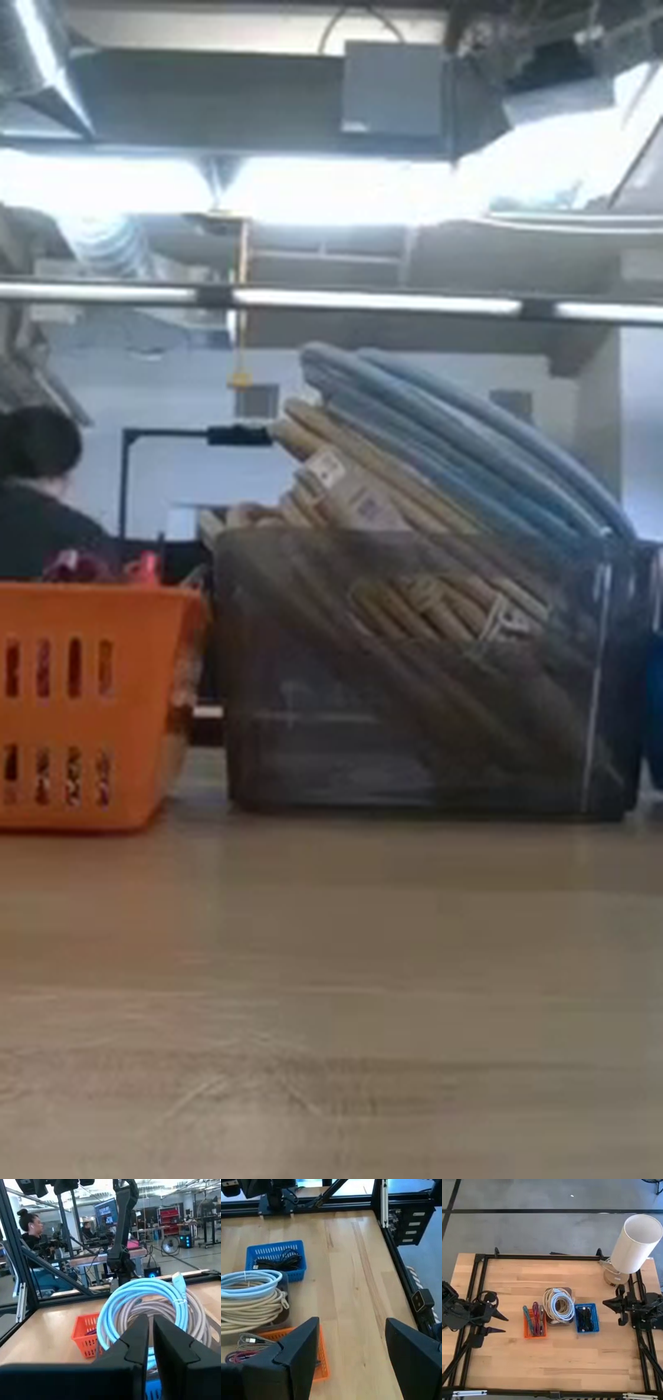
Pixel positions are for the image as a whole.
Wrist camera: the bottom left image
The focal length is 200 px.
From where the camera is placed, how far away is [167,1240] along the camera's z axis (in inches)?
199.47

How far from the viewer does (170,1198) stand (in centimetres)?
476.4

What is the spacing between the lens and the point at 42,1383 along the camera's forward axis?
0.117ft

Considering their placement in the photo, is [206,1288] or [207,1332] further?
[206,1288]

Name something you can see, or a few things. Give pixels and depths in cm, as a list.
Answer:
- monitor (104, 1209): 343.2 cm

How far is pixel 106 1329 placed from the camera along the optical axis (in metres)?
0.29

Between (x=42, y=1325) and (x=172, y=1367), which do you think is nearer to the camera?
(x=172, y=1367)

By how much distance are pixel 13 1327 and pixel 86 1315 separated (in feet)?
0.99

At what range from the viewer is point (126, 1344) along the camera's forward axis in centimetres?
7.0

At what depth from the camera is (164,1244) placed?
5085 mm

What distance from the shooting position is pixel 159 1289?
308mm

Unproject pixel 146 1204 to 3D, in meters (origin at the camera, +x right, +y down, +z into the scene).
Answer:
(0.902, -2.090, 4.815)

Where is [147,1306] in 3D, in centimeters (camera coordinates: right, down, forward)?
(6.2, 2.9, 32.9)

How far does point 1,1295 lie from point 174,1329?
508.4 cm

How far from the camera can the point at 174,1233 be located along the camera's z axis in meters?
5.20

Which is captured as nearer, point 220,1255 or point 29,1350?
point 29,1350

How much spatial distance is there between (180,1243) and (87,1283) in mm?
4015

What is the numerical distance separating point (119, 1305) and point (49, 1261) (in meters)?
1.95
